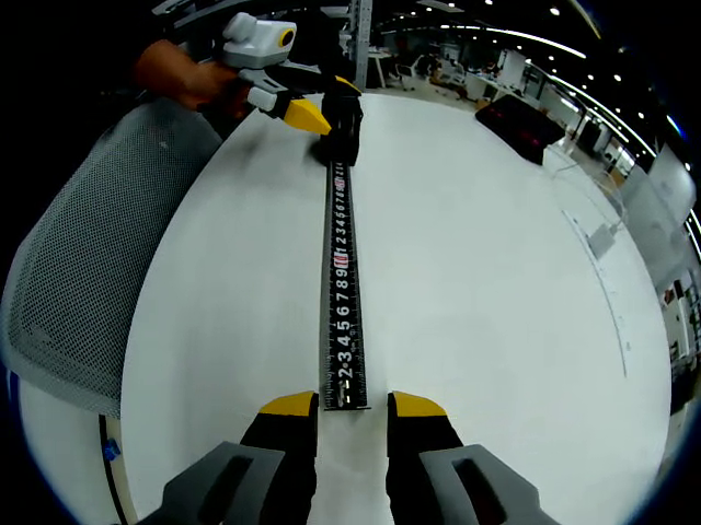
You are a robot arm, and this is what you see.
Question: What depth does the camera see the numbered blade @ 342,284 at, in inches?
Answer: Approx. 6.4in

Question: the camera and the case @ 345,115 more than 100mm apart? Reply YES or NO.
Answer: YES

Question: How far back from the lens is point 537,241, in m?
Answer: Approx. 0.215m

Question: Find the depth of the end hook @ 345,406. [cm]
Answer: Approx. 11.8cm

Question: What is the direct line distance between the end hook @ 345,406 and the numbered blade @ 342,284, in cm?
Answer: Approx. 8.2cm

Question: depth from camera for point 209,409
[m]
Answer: Approx. 0.119m

